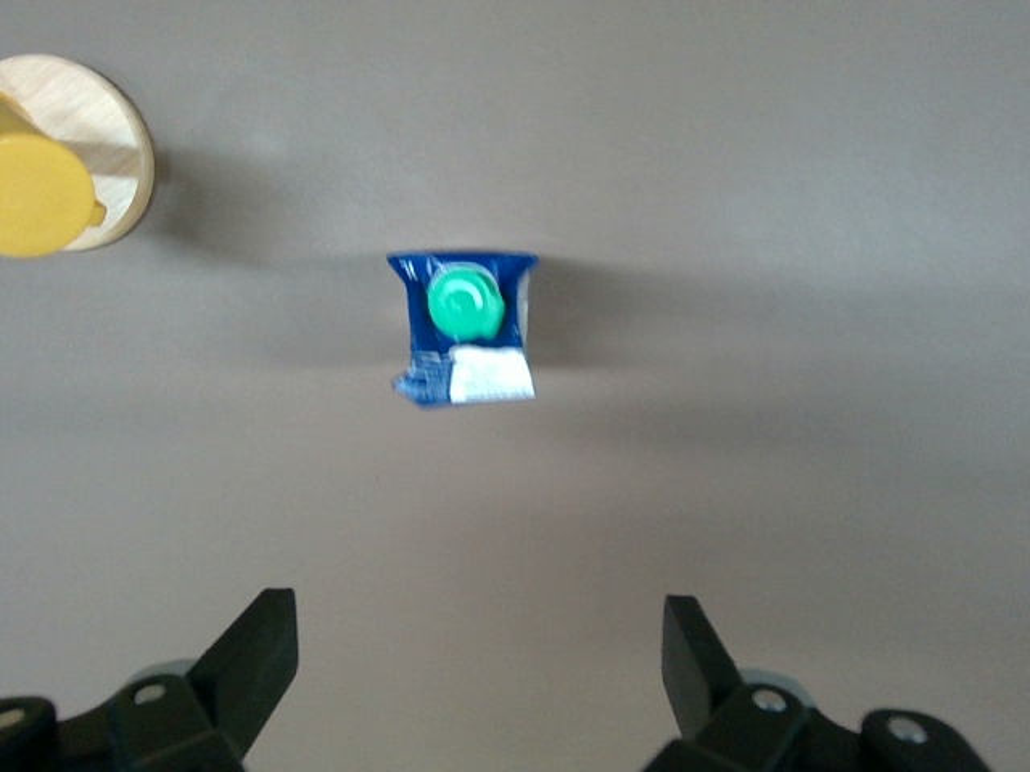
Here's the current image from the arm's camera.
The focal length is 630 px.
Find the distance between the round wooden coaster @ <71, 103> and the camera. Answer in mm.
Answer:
430 mm
